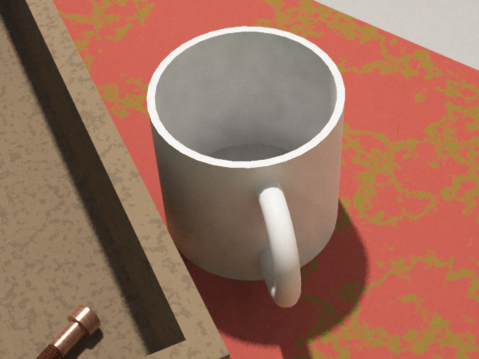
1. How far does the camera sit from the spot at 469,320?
about 39.9 centimetres
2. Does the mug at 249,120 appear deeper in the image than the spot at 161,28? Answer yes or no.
no
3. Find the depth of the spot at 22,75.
about 50.0 centimetres
